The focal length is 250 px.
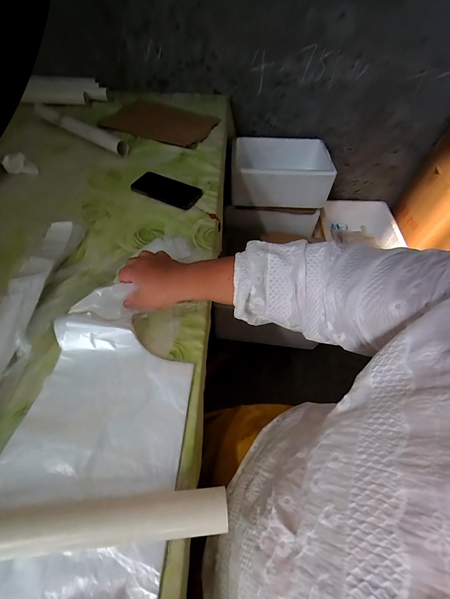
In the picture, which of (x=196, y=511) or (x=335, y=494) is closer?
(x=335, y=494)

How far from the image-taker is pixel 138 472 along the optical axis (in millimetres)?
308

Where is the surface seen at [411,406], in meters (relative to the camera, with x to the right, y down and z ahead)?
(0.135, 0.078, 0.183)

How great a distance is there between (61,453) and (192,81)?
43.59 inches

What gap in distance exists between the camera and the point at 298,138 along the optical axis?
1039 mm

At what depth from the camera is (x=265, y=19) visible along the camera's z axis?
77.8cm

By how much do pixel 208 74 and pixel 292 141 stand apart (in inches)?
15.38

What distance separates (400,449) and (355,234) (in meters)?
1.148

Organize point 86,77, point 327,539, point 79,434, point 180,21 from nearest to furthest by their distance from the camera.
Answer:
point 327,539 < point 79,434 < point 180,21 < point 86,77

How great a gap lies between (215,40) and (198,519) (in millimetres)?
1138

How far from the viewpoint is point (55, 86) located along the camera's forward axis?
79.7 centimetres

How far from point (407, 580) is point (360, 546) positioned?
0.080 ft

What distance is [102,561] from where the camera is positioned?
26.4 cm

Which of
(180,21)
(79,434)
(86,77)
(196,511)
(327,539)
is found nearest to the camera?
(327,539)

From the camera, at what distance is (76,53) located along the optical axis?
80.8 cm

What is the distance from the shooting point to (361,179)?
1.282 meters

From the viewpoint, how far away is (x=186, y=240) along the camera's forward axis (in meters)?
0.533

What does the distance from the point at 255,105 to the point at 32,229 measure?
2.904 feet

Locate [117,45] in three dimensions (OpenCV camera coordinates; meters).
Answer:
(-0.343, -0.814, 0.808)

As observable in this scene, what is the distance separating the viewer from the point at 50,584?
0.836 ft

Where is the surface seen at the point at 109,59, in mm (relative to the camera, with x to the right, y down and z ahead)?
(-381, -794, 834)

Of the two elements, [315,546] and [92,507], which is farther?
[92,507]

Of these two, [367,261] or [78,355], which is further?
[78,355]
